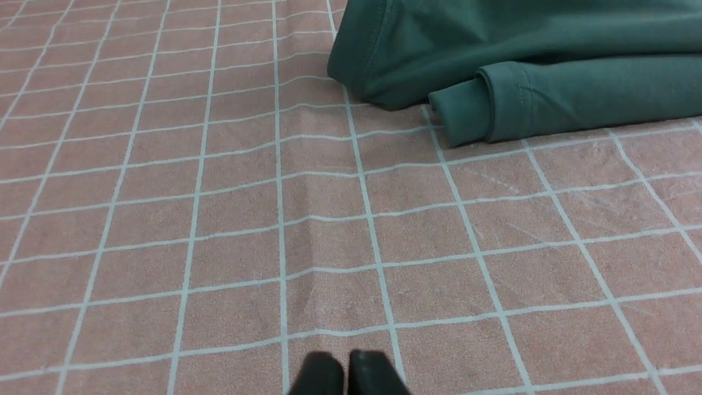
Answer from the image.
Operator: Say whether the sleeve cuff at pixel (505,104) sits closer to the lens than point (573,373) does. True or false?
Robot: false
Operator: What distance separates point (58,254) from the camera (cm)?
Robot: roughly 35.6 cm
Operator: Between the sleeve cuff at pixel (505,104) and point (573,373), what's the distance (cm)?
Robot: roughly 16.6 cm
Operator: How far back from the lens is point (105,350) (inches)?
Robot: roughly 11.8 in
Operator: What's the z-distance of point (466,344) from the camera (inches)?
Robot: roughly 11.4 in
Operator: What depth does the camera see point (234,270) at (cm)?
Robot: roughly 33.7 cm
